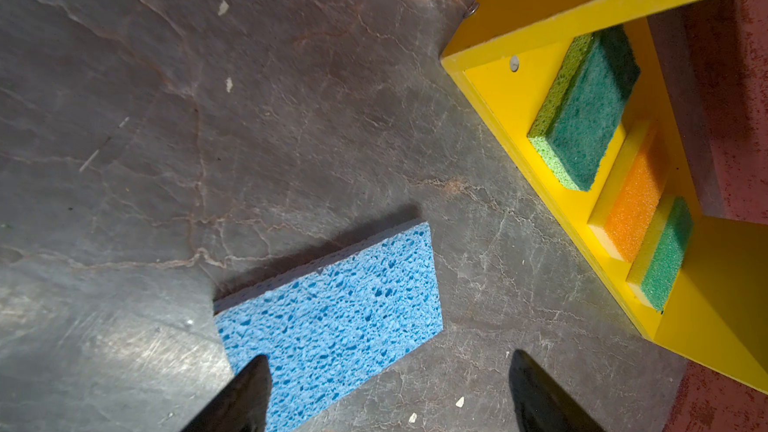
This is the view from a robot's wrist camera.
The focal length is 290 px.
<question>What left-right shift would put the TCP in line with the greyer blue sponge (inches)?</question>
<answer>Left by 1.1 in.</answer>
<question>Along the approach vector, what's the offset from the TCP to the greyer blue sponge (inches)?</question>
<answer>2.1 in.</answer>
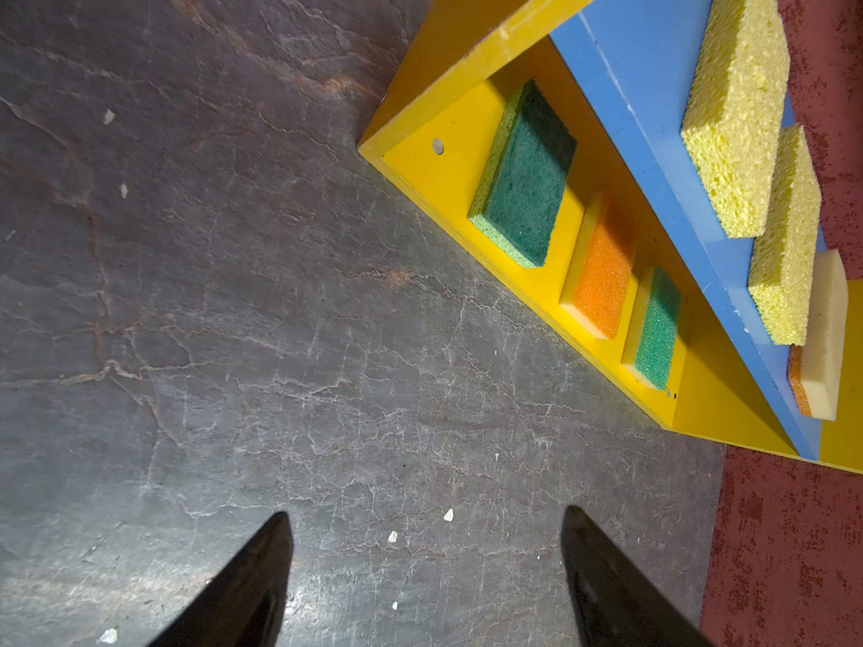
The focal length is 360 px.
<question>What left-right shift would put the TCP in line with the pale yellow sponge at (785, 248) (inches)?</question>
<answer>Right by 8.6 in.</answer>
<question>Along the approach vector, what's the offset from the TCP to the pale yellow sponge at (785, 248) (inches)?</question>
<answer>5.9 in.</answer>
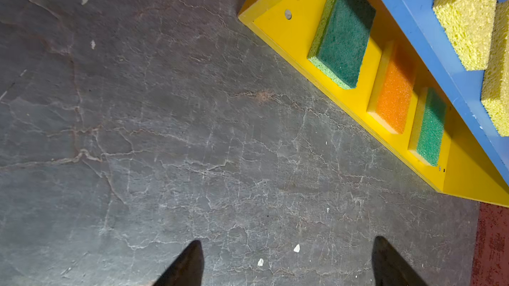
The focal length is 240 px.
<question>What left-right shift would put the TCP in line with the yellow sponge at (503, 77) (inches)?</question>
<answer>Right by 8.4 in.</answer>
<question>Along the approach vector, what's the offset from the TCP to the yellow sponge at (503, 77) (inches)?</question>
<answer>6.3 in.</answer>
